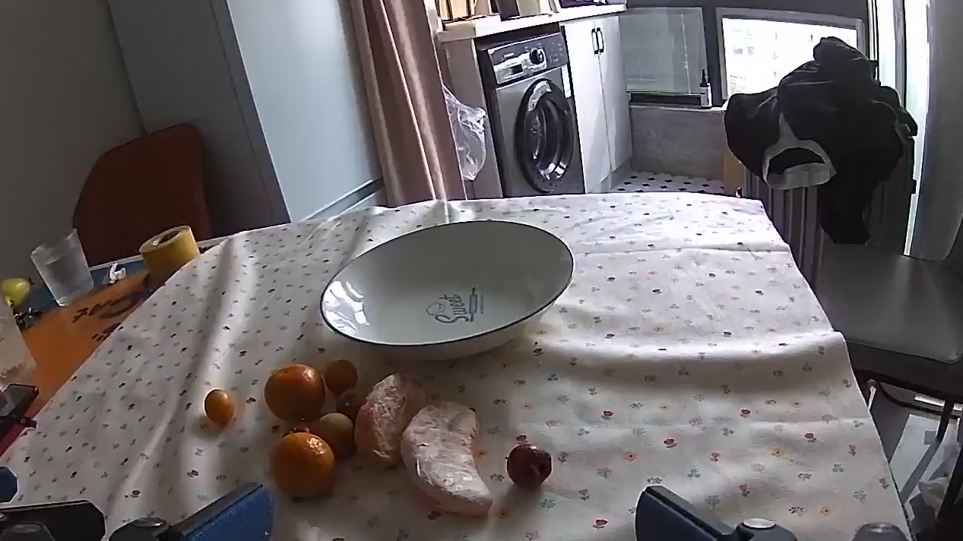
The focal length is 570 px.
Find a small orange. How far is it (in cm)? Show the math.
Pixel: (302, 460)
Edges: (302, 433), (302, 498)
Size in the image = 498 - 433 = 65 px
Physical size ≈ 3.9 cm
Depth = focal length * physical size / size in the image = 570 * 3.9 / 65 = 34.2 cm
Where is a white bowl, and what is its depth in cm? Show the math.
Pixel: (445, 292)
Edges: (322, 316), (573, 266)
Size in the image = sqrt((573 - 322)^2 + (316 - 266)^2) = 256 px
Physical size ≈ 20.2 cm
Depth = focal length * physical size / size in the image = 570 * 20.2 / 256 = 45.0 cm
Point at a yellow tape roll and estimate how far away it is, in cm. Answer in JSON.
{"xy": [167, 250], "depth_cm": 68.5}
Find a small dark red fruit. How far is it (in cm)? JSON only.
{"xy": [530, 466], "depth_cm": 29.9}
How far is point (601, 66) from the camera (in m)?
2.321
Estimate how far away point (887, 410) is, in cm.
107.1
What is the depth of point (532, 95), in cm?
187.8
